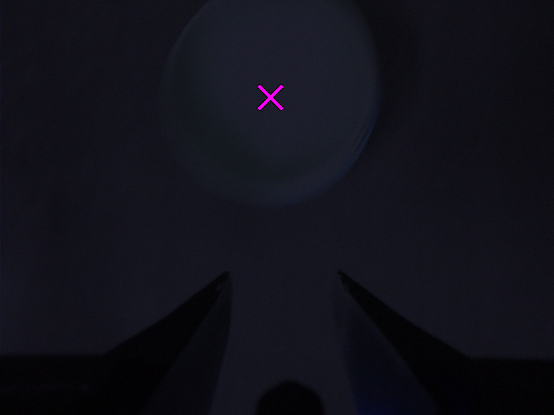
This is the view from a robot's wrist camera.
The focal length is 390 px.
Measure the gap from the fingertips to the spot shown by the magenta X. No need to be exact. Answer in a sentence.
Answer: The distance from the fingertips to the spot shown by the magenta X is 206 mm.
